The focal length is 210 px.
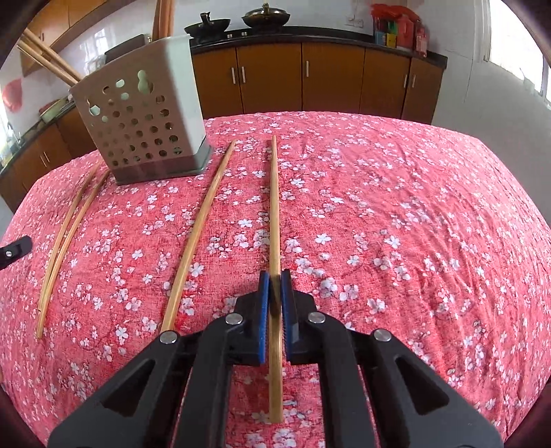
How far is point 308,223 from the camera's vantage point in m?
0.163

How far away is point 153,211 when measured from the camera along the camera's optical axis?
18.0cm

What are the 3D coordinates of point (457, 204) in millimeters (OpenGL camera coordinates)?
(206, 21, -173)

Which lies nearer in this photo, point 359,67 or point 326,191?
point 326,191

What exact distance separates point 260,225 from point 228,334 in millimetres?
106

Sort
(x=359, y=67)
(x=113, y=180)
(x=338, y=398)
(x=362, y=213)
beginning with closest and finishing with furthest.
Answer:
1. (x=338, y=398)
2. (x=362, y=213)
3. (x=113, y=180)
4. (x=359, y=67)

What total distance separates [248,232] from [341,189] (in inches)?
3.75

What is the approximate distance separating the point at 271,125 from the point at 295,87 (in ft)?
3.696

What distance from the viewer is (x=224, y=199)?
185 millimetres

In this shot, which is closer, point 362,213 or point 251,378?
point 251,378

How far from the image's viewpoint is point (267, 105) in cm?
122.0

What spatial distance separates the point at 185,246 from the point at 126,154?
140 mm

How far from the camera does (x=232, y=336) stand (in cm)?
6.6

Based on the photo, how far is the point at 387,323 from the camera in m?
0.108

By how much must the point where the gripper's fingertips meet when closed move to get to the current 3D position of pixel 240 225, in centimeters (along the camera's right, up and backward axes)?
(-2.8, 3.5, -3.5)

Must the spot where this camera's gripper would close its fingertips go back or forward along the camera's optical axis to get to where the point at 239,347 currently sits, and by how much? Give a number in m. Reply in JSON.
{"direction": "back", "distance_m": 0.068}

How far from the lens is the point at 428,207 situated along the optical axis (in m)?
0.170

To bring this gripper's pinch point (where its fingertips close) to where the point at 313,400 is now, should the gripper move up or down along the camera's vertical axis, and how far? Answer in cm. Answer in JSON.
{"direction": "down", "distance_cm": 5.9}

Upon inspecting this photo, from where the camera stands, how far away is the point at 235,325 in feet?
0.225

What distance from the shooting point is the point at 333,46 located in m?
0.919

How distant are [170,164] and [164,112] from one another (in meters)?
0.061

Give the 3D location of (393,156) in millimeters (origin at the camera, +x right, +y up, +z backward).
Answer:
(149, 84, -228)

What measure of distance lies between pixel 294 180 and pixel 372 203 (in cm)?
7.6

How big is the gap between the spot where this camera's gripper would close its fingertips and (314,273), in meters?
0.026

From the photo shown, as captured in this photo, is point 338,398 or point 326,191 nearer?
point 338,398

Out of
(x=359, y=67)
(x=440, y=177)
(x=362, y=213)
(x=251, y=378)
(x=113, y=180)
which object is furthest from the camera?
(x=359, y=67)

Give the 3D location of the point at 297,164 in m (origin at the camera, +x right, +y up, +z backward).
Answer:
(0.023, 0.062, -0.216)
